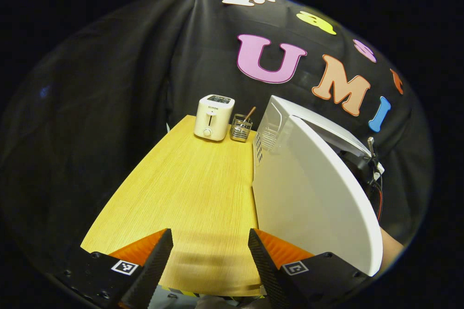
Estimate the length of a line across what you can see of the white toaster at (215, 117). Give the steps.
Real size ~ 12.2 cm
Edges: (196, 113), (229, 121)
Size in pixels = sqrt((229 - 196)**2 + (121 - 113)**2) = 34 px
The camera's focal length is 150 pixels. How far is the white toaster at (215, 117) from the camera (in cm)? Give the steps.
Distance from the camera = focal length * real size / size in pixels = 150 * 12.2 / 34 = 53.8 cm
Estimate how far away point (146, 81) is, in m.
0.474
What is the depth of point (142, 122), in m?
0.579
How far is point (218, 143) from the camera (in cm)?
56.2
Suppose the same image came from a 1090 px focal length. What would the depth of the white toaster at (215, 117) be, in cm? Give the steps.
Distance from the camera = focal length * real size / size in pixels = 1090 * 12.2 / 34 = 391.1 cm
